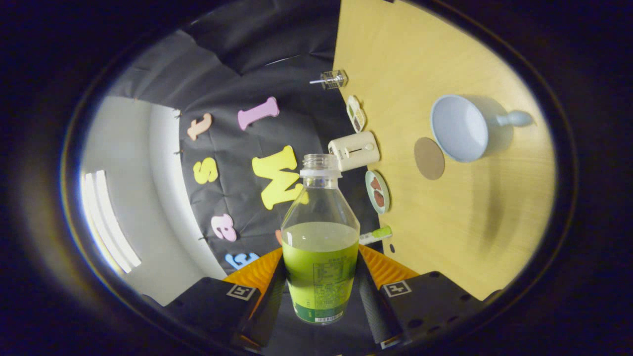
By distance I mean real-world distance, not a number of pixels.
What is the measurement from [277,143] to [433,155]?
776 mm

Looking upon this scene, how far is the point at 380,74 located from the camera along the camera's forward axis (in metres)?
0.33

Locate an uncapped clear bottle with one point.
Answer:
(321,247)

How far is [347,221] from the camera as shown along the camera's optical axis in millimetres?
100

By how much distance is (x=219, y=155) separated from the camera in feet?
2.89

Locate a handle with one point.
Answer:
(519, 118)

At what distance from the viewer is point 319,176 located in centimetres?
10.3

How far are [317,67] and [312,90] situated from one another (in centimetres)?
22.3

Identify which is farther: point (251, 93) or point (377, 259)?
point (251, 93)

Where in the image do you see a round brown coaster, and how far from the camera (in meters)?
[429, 158], 0.303 meters

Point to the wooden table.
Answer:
[470,222]

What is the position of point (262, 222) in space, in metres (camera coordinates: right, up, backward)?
(-0.370, -0.302, -0.928)

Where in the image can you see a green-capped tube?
[376, 235]

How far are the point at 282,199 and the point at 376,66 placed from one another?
85.4cm

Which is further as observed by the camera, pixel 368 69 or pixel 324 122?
pixel 324 122

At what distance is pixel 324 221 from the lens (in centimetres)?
9.6

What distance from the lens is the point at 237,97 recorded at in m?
0.82

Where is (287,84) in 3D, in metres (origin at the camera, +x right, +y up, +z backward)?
(-0.209, 0.679, -0.791)

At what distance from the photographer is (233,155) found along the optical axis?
0.88 m

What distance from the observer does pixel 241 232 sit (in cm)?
94.8

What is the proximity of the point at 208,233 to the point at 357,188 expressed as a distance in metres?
1.18

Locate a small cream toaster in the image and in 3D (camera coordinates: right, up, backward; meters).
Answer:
(353, 151), at (0.120, 0.126, -0.567)

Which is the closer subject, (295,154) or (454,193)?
(454,193)
